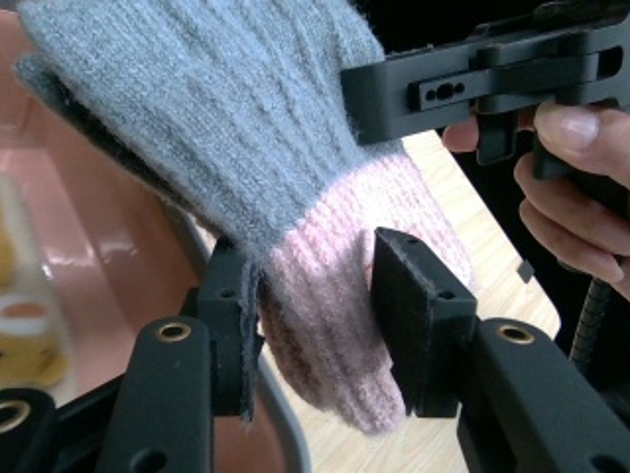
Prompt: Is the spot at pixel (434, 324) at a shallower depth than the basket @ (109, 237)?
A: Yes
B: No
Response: A

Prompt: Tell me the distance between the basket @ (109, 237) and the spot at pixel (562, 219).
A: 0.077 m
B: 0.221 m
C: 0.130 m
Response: B

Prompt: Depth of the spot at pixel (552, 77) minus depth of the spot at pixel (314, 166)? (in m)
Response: 0.028 m

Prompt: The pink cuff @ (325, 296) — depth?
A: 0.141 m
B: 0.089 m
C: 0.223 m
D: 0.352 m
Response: B

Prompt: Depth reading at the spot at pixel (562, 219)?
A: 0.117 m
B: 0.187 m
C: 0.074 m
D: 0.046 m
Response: B

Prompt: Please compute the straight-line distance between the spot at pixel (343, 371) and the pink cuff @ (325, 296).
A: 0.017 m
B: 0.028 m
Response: A

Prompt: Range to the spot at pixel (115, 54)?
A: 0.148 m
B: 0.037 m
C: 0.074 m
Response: C

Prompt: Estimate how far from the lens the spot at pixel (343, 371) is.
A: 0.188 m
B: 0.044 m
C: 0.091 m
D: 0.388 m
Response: C

